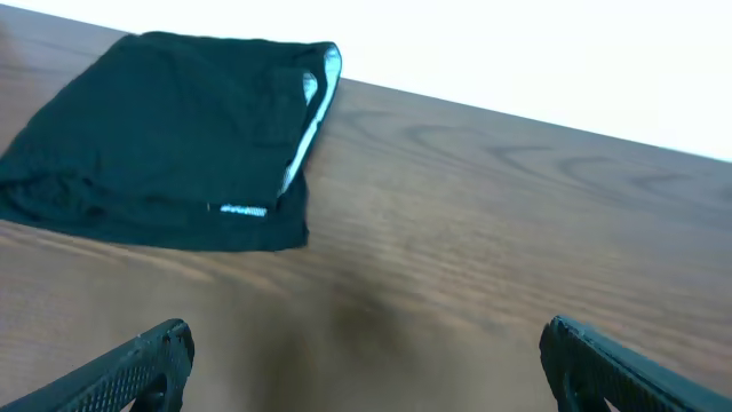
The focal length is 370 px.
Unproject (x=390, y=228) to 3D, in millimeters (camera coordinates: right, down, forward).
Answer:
(21, 21, 366)

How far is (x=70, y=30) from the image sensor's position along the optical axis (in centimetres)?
49.9

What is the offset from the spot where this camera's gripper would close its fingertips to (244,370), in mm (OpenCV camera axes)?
(-87, 80, 163)

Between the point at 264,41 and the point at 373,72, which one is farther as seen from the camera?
the point at 373,72

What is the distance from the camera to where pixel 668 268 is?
397 millimetres

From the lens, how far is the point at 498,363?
29.4 centimetres

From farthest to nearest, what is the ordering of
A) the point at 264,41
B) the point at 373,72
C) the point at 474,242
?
the point at 373,72
the point at 264,41
the point at 474,242

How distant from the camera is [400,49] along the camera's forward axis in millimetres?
498

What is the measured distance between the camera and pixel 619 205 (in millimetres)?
454

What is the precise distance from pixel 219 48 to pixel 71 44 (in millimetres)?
224

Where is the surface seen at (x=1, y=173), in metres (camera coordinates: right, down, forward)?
(-0.279, -0.025, 0.279)

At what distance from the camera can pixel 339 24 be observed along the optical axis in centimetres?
48.3

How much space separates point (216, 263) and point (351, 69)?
0.342 meters

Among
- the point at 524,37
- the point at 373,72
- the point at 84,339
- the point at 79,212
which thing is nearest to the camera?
the point at 84,339

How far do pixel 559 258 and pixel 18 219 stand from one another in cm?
48.6

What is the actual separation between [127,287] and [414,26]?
1.398 feet

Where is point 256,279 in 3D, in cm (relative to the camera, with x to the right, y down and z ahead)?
(-9.2, 6.0, 30.5)

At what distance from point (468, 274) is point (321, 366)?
158mm

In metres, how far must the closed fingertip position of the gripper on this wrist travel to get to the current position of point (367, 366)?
0.199

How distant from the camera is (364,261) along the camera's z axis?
0.335 m

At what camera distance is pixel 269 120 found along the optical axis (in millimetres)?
375

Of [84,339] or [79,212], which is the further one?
[79,212]

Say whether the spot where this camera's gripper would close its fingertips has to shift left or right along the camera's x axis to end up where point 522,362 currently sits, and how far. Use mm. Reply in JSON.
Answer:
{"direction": "right", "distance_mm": 124}

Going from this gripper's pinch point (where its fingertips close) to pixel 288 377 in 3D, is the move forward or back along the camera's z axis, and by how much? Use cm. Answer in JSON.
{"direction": "forward", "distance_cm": 16.5}

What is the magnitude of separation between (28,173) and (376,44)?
39.5 cm

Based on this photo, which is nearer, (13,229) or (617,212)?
(13,229)

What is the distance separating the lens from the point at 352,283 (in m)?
0.319
